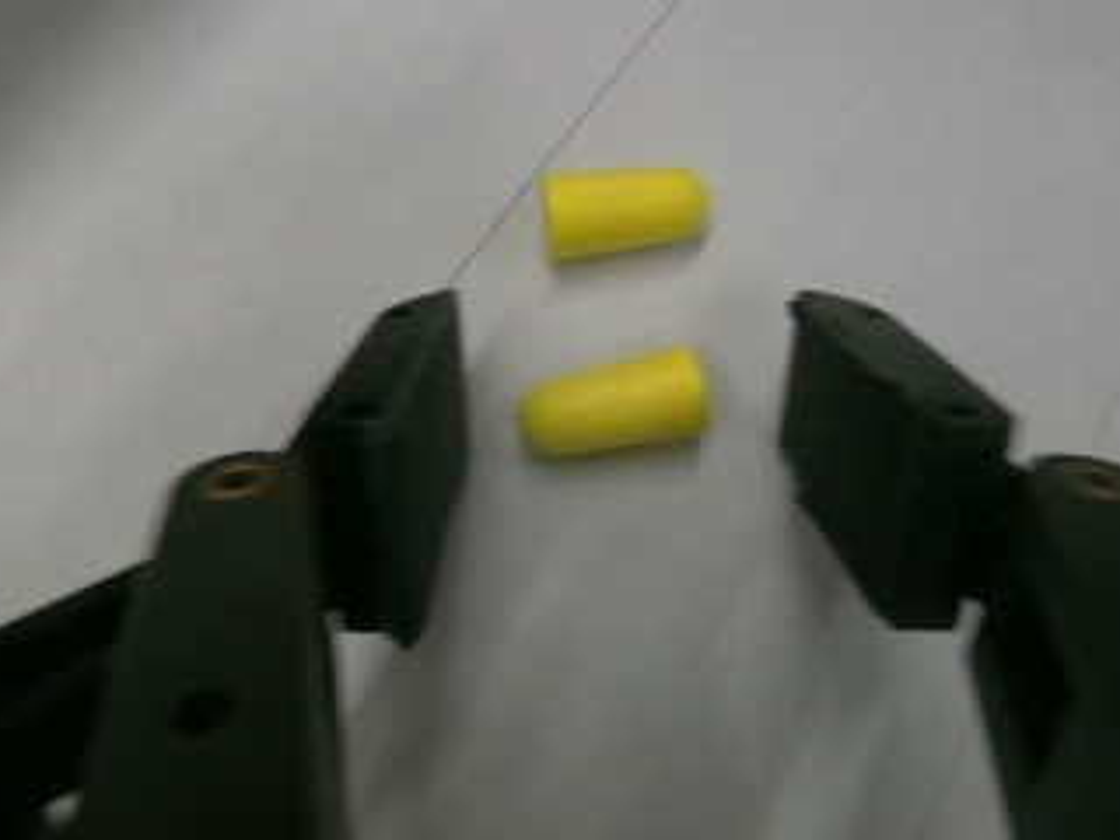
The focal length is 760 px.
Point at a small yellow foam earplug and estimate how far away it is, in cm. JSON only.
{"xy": [628, 404], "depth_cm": 9.9}
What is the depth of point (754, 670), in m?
0.099
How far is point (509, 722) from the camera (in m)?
0.096
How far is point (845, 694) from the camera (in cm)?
9.8
